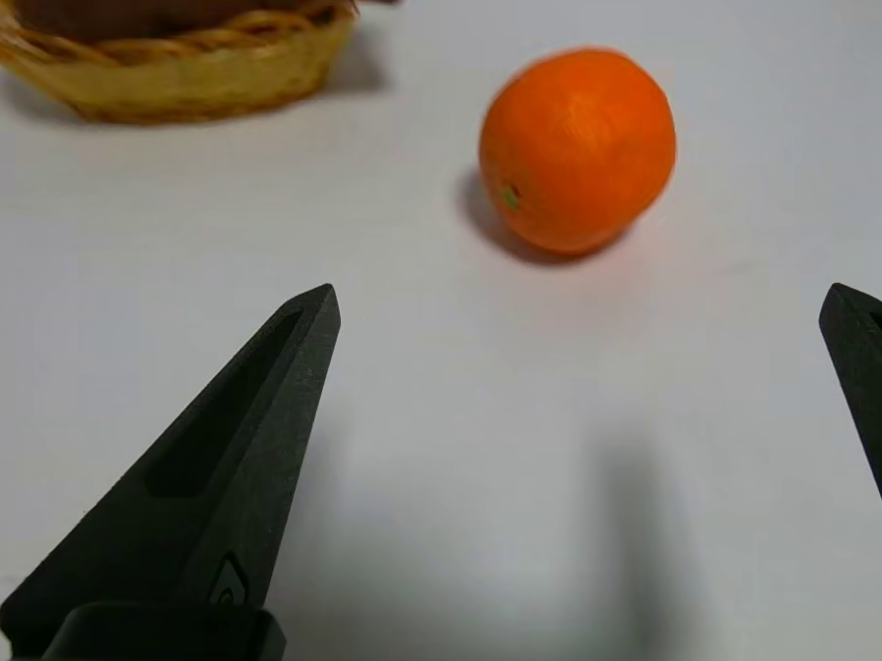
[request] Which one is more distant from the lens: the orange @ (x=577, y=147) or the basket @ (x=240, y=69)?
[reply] basket
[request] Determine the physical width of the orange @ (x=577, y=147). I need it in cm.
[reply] 7.5
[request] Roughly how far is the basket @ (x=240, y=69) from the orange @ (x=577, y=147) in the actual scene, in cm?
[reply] 17.6
